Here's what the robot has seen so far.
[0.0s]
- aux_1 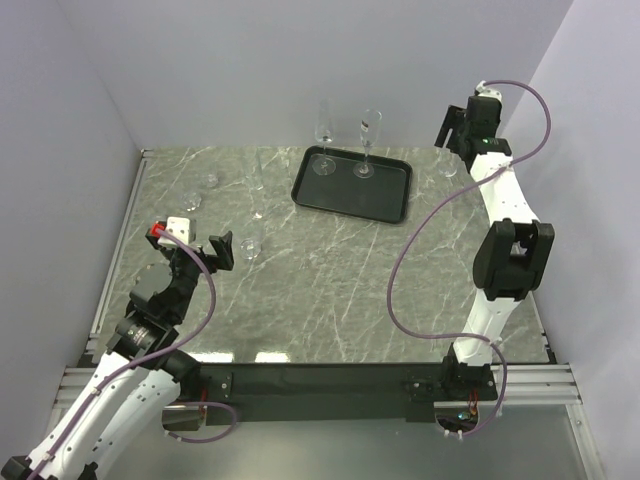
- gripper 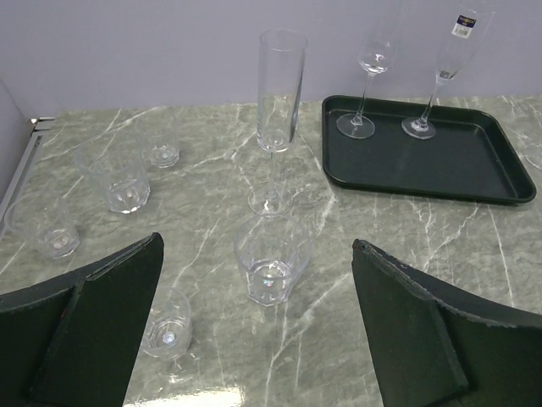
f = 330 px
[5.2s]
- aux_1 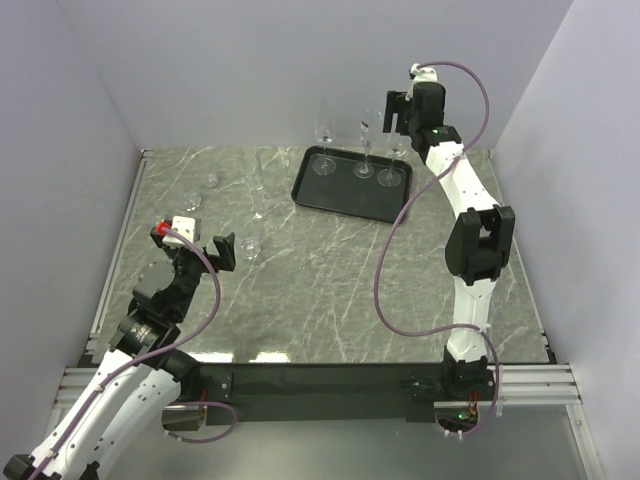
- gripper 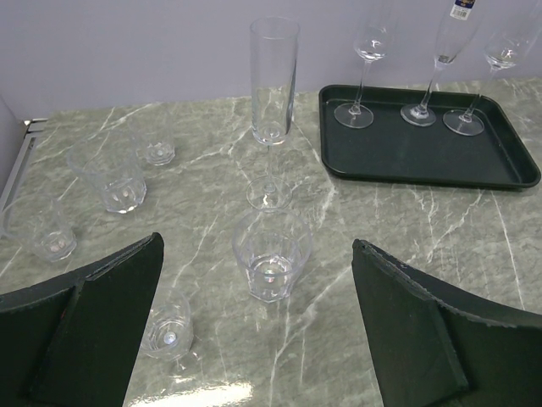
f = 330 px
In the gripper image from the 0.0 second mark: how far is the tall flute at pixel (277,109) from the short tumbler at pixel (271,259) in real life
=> 7.7 in
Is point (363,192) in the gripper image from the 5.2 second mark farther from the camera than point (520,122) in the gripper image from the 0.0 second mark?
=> no
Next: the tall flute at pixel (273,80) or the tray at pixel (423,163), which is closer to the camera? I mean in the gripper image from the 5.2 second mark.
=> the tall flute
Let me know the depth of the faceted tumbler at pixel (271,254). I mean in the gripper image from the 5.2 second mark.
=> 17.1 in
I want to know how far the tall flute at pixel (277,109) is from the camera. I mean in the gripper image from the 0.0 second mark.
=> 14.5 in
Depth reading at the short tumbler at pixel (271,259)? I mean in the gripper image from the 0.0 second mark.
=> 17.5 in
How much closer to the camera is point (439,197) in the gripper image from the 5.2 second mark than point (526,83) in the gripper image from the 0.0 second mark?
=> 8.8 in
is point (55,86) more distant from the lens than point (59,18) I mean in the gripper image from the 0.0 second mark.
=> yes
